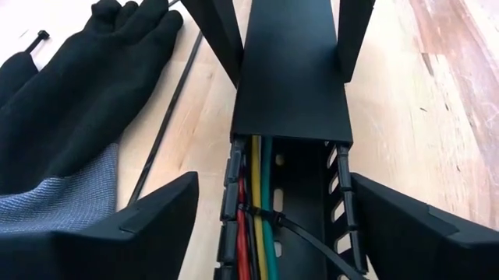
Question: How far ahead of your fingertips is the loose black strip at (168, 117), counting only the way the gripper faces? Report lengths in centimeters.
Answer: ~6.7 cm.

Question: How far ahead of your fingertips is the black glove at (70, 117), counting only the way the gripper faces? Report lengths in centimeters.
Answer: ~5.4 cm.

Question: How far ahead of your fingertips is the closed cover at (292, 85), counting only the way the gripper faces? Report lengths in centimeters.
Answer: ~2.0 cm.

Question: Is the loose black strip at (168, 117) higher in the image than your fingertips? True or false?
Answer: True.

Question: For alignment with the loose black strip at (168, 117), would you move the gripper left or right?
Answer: Left.

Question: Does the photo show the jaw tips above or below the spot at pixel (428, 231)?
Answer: Above.

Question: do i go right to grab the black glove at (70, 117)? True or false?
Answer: False.

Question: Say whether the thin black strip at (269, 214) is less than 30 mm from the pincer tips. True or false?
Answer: True.

